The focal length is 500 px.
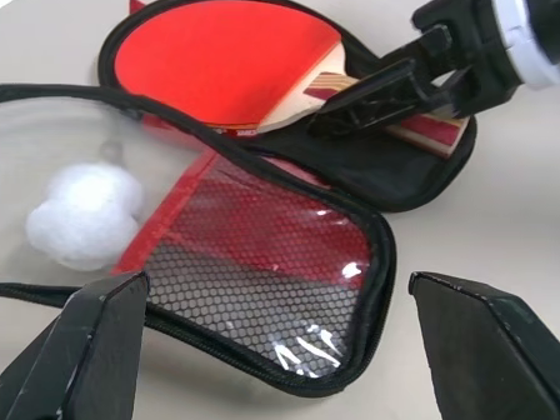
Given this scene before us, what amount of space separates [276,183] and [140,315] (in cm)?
17.8

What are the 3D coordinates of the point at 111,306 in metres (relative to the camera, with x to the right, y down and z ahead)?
(-0.027, 0.015, 0.076)

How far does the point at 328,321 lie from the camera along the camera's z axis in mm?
223

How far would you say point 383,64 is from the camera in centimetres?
28.1

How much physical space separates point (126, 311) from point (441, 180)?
0.23 meters

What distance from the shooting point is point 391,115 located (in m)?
0.27

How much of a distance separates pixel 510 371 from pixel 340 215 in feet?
0.63

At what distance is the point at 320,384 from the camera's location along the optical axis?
7.75 inches

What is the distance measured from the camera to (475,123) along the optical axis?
0.31m

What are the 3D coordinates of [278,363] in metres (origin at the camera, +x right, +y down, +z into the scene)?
(-0.001, 0.064, 0.201)

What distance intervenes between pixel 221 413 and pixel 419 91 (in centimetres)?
17.8

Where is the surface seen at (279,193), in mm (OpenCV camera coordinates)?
(-1, -9, 265)

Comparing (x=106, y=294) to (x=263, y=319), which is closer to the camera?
(x=106, y=294)

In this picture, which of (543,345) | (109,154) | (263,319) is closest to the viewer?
(543,345)

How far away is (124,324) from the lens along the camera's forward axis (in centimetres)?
8.2

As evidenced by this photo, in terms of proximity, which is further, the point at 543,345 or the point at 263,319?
the point at 263,319

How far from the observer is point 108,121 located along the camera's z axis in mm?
314

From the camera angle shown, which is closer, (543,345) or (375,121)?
(543,345)

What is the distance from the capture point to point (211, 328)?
205 millimetres

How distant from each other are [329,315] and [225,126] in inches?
5.39

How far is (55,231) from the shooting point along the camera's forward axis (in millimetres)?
223

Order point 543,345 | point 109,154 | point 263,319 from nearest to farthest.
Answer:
1. point 543,345
2. point 263,319
3. point 109,154

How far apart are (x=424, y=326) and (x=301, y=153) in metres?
0.19
